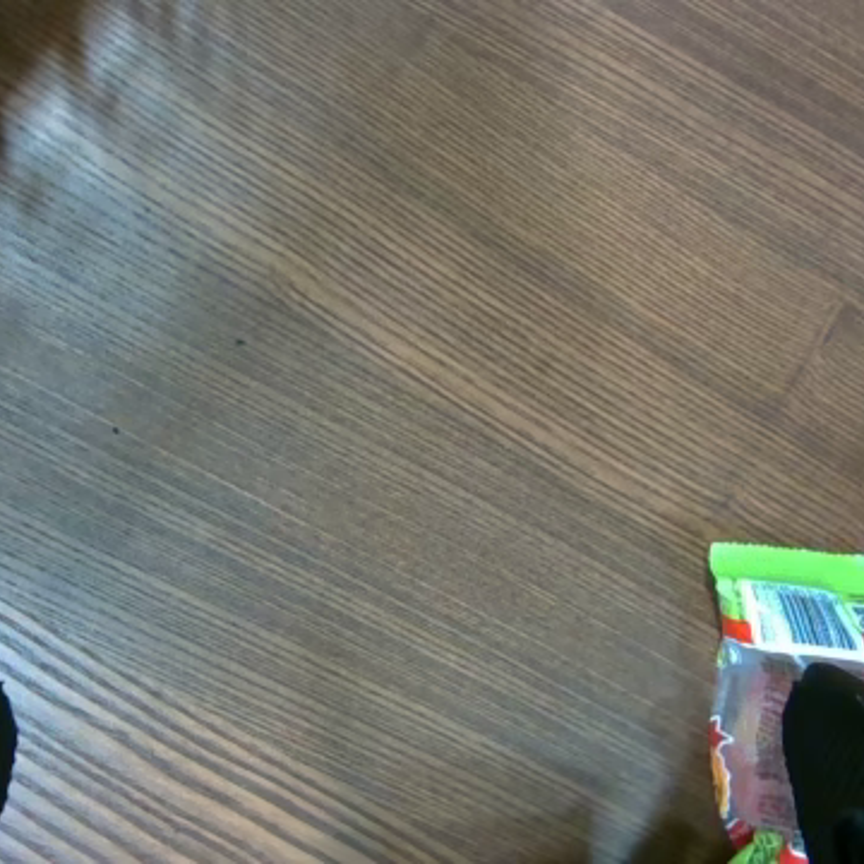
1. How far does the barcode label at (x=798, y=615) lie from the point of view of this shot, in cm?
Along the camera's viewing axis, the barcode label at (x=798, y=615) is 25.5 centimeters out.
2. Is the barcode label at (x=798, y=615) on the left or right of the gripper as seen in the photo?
The barcode label at (x=798, y=615) is positioned to the gripper's right.
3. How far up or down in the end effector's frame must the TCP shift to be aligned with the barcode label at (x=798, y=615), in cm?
In gripper coordinates, the vertical correction needed to align with the barcode label at (x=798, y=615) is 9.3 centimeters down.
